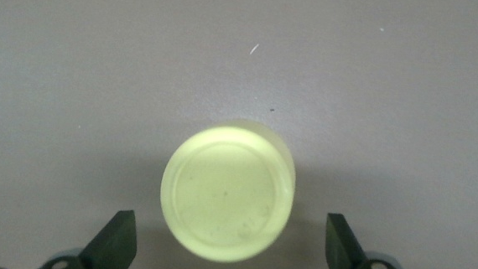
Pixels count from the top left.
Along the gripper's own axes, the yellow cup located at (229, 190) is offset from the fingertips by 0.0 cm left, 2.7 cm up and 2.6 cm back.
